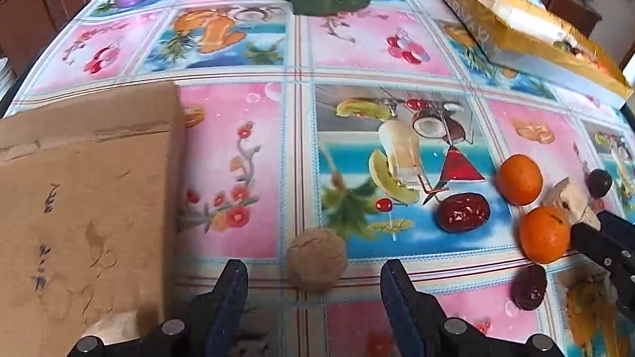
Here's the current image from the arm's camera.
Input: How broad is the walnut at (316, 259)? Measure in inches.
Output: 1 inch
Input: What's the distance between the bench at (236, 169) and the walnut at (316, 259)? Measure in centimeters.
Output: 7 centimeters
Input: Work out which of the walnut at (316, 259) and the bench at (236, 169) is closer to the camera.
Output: the walnut
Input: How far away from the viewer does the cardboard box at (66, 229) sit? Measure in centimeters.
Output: 14 centimeters
